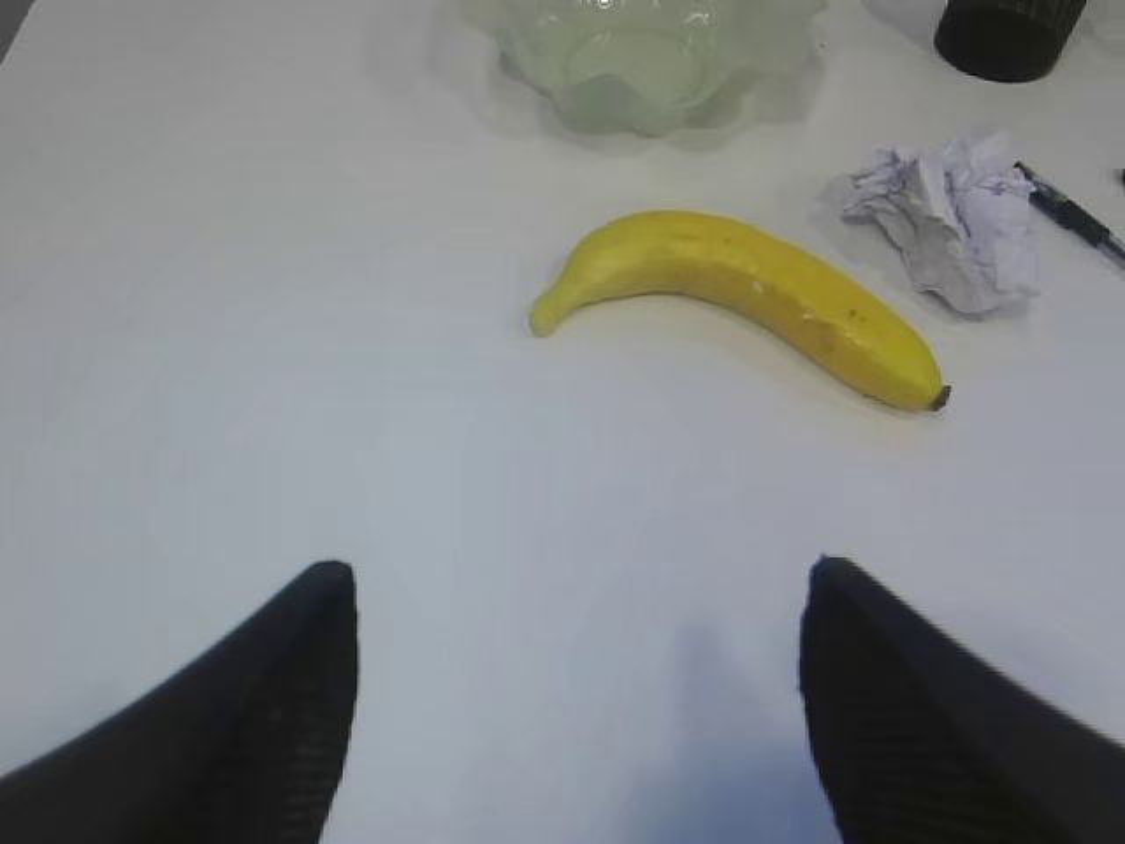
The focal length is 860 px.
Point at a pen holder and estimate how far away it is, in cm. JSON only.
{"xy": [994, 39], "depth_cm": 55.5}
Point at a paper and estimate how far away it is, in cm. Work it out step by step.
Location: (951, 206)
Endpoints: (927, 153), (958, 312)
Span in the image = sqrt((958 - 927)^2 + (312 - 153)^2) = 162 px
True span ≈ 8.0 cm
Depth = focal length * true span / span in the image = 860 * 8.0 / 162 = 42.5 cm
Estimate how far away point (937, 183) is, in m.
0.421
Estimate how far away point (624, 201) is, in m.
0.494
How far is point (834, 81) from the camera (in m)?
0.568
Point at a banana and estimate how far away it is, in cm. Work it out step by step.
Location: (712, 259)
Endpoints: (568, 263), (918, 334)
Span in the image = sqrt((918 - 568)^2 + (334 - 263)^2) = 357 px
True span ≈ 16.7 cm
Depth = focal length * true span / span in the image = 860 * 16.7 / 357 = 40.2 cm
